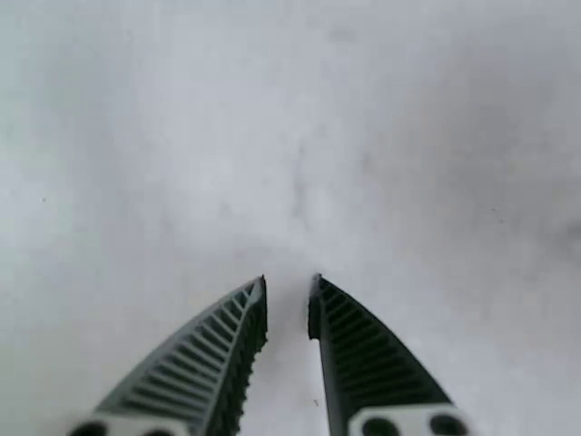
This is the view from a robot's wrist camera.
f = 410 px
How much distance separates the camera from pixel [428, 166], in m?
Looks like 0.124 metres.
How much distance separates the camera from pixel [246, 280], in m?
About 0.134 metres.
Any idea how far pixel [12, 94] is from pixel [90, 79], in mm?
Around 35 millimetres.
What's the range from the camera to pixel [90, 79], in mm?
142 millimetres.
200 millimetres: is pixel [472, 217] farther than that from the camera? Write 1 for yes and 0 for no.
0
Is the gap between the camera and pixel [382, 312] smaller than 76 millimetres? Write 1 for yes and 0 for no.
0
